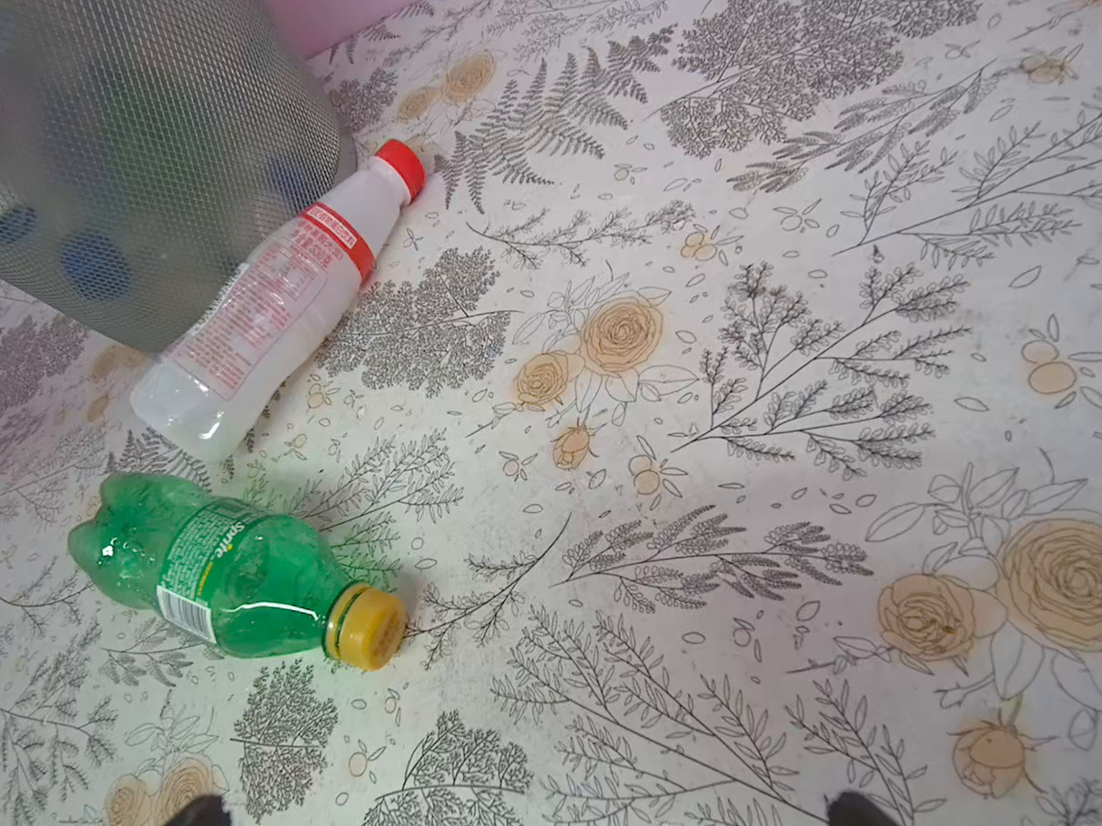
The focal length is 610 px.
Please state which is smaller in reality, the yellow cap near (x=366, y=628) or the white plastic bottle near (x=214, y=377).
the yellow cap
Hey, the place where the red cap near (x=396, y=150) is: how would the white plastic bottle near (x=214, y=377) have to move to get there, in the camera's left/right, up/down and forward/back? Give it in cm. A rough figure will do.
8cm to the right, 14cm up, 6cm forward
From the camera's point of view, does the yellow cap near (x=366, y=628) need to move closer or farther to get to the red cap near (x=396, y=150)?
farther
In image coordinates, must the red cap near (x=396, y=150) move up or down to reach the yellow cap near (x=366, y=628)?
down
